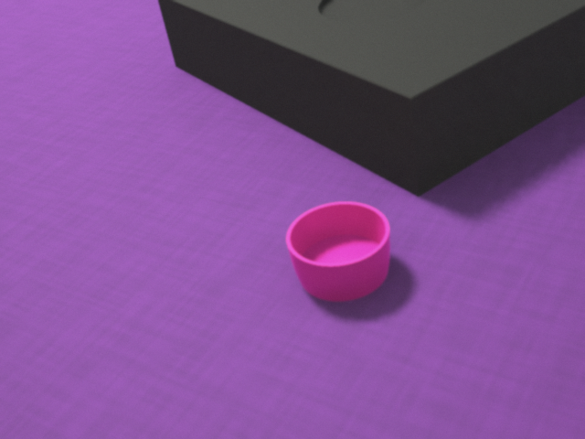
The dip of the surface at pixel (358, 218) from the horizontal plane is 87°.
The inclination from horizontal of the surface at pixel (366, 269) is 87°.
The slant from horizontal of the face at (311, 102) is 90°.
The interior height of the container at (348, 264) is 1.4cm.
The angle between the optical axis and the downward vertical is 54°.
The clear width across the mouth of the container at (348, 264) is 3.5cm.
